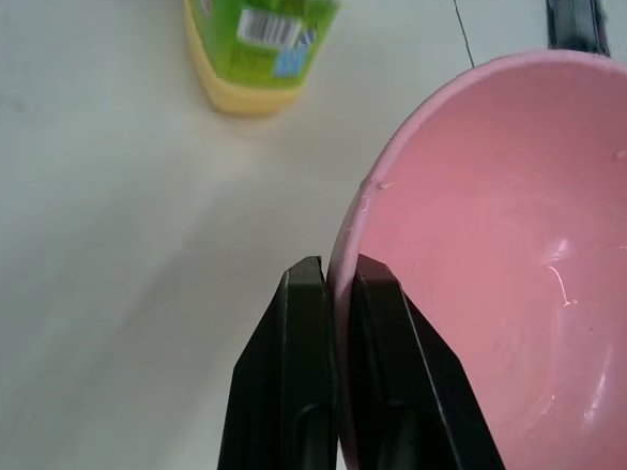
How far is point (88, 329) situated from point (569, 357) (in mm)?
207

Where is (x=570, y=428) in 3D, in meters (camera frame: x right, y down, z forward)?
(0.087, 0.065, 0.141)

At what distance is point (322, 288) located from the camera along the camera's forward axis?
72 millimetres

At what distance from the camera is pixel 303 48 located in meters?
0.22

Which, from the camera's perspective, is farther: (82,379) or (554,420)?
(82,379)

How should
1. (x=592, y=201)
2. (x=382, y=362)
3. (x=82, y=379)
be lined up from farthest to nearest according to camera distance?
(x=82, y=379) > (x=592, y=201) > (x=382, y=362)

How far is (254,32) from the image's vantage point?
0.657 feet

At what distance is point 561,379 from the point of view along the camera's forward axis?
144 mm

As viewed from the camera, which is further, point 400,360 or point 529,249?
point 529,249

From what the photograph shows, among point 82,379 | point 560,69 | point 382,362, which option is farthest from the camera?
point 82,379

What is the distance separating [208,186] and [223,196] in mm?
10

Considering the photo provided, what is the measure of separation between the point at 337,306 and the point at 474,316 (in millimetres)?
77

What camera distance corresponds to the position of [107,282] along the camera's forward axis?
214 mm

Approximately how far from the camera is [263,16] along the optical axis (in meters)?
0.19

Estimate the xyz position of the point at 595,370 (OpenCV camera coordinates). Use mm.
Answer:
(97, 47, 144)

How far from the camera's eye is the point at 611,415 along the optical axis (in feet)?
0.46

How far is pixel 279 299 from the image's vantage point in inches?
2.82

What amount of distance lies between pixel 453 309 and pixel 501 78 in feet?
0.24

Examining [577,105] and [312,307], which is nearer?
[312,307]

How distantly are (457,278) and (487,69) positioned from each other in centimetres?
7.0

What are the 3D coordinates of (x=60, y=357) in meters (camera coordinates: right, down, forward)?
(-0.119, 0.058, 0.197)

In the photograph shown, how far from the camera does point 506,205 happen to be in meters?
0.14
